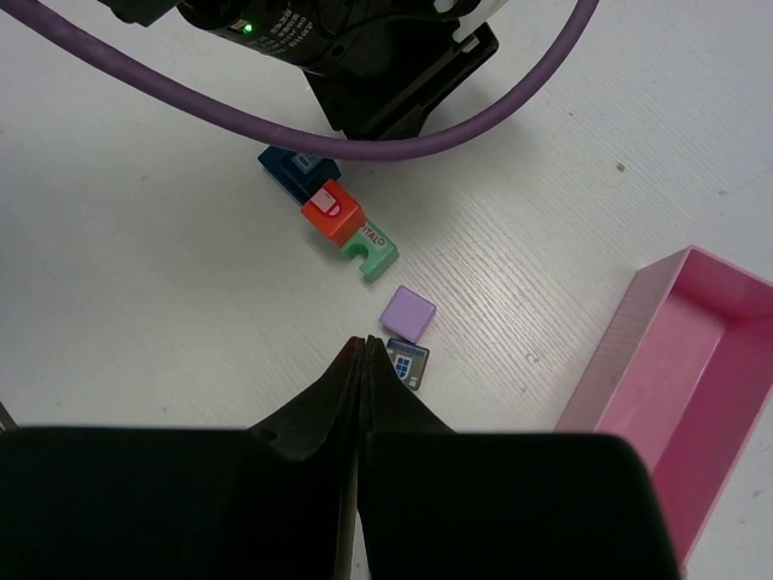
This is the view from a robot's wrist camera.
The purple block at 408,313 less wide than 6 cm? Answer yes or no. yes
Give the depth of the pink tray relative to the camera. approximately 32.6 cm
